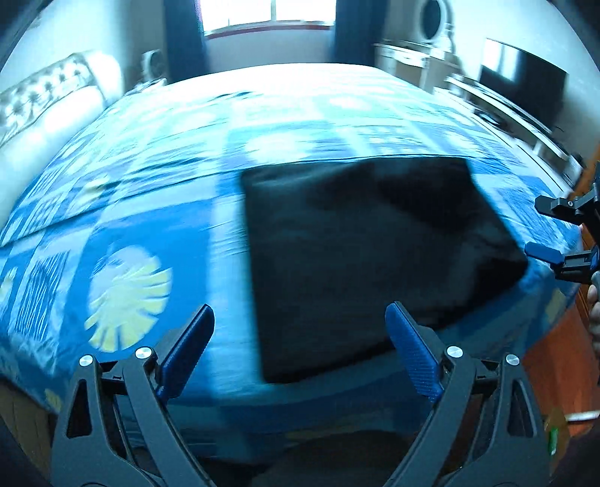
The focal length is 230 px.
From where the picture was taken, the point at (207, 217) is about 26.6 centimetres away.
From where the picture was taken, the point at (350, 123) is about 45.9 centimetres away.
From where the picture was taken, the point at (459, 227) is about 21.6 centimetres away.
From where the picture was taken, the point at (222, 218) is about 26.4 centimetres away.
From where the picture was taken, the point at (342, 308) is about 17.6 centimetres away.
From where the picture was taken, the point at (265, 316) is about 17.8 centimetres away.
